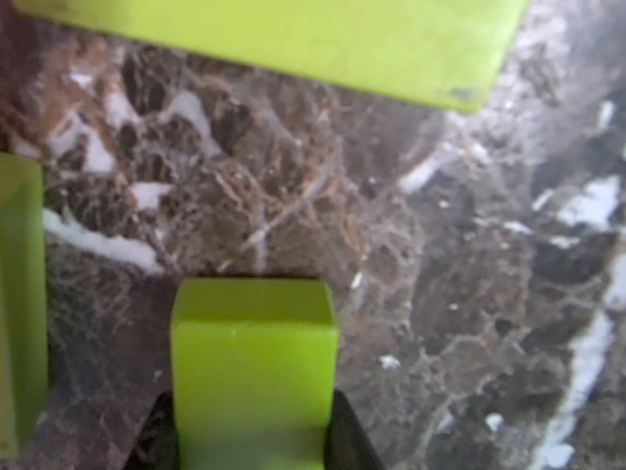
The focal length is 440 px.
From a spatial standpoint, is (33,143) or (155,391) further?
(155,391)

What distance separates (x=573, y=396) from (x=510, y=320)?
0.091 ft

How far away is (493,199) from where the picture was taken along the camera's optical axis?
8.3 centimetres

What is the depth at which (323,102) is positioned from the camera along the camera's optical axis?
7.1 cm

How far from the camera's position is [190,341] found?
76mm

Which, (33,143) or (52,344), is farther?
(52,344)

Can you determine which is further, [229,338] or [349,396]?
[349,396]

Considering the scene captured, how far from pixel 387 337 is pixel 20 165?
3.09 inches

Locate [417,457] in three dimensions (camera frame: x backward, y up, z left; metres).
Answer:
(-0.122, -0.050, -0.024)

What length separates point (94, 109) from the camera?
0.068m

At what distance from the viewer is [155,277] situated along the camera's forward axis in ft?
0.288

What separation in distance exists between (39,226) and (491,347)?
9.5 centimetres

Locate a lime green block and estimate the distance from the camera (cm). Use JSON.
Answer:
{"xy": [252, 397], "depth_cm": 8.2}

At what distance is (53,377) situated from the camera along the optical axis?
0.101 metres

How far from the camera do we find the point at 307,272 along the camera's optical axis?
0.089 m

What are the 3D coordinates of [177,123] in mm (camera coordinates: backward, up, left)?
(-71, 18, 23)

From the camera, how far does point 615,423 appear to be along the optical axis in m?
0.118
